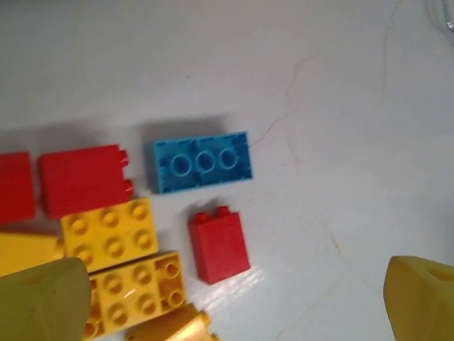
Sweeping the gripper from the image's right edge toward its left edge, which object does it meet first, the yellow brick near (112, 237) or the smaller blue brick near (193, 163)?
The smaller blue brick
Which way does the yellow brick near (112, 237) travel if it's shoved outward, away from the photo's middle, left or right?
Left
